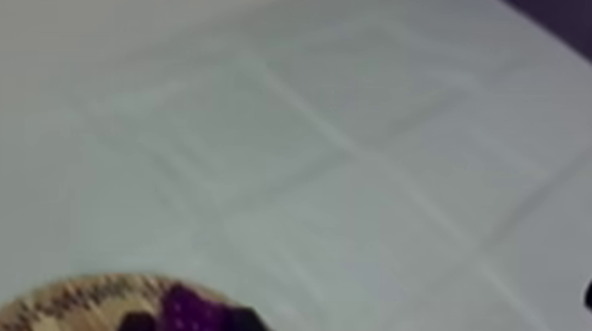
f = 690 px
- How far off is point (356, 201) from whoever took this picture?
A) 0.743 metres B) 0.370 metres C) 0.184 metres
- A
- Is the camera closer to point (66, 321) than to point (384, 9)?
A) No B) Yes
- B
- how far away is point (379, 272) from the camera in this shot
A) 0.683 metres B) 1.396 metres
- A
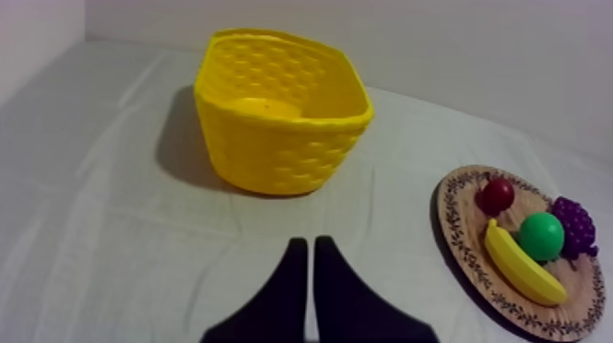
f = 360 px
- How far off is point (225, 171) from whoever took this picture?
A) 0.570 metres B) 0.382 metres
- B
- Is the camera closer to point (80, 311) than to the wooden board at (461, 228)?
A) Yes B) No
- A
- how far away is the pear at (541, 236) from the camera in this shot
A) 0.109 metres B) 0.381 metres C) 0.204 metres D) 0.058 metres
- B
